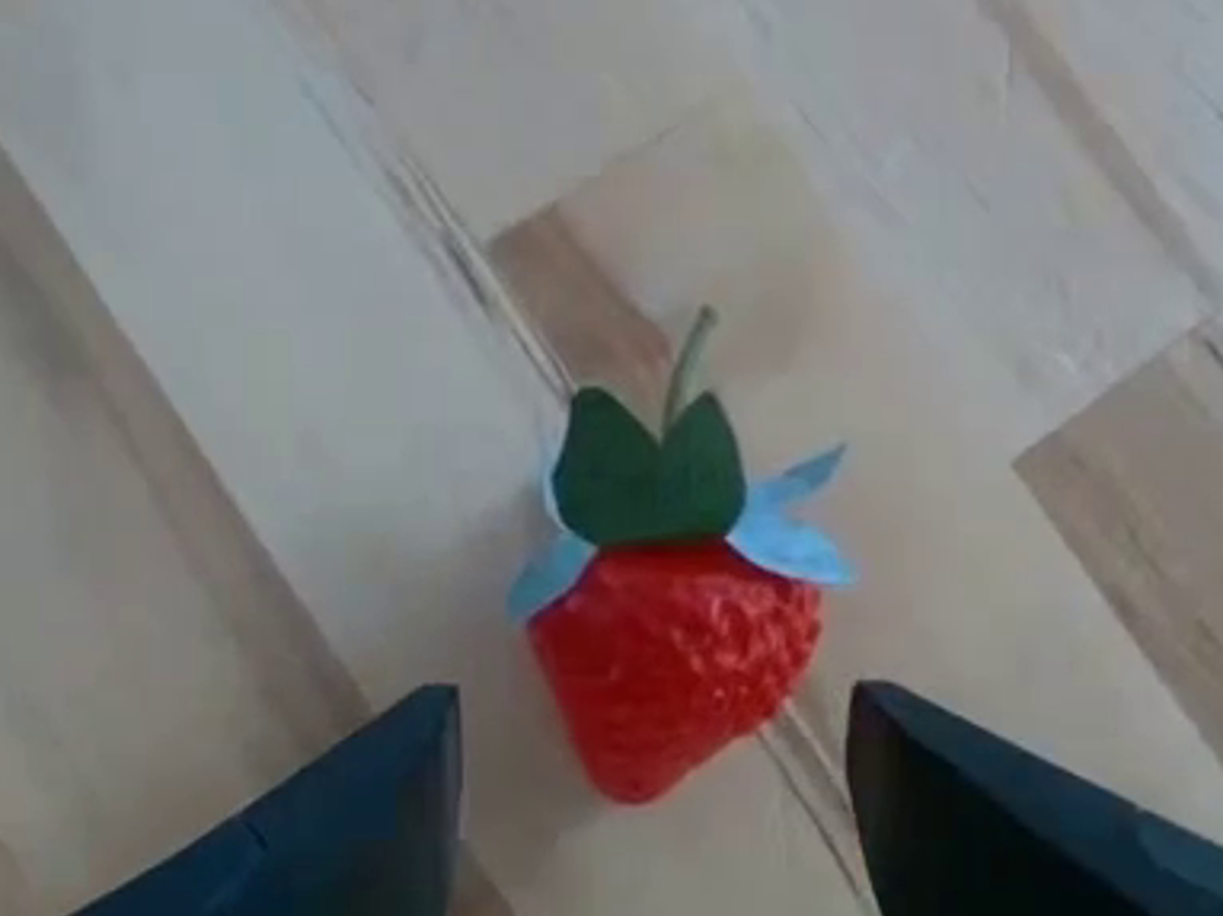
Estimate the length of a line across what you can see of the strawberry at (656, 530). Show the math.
Actual size ≈ 3.8 cm
Opposite edges: (571, 406), (777, 706)
Size in the image = sqrt((777 - 571)^2 + (706 - 406)^2) = 364 px
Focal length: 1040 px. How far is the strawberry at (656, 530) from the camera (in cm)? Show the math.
Depth = focal length * actual size / size in the image = 1040 * 3.8 / 364 = 10.9 cm
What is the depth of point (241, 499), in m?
0.125
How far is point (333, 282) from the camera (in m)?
0.129
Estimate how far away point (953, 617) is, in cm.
13.1
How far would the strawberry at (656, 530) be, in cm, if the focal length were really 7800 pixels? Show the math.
Depth = focal length * actual size / size in the image = 7800 * 3.8 / 364 = 81.4 cm
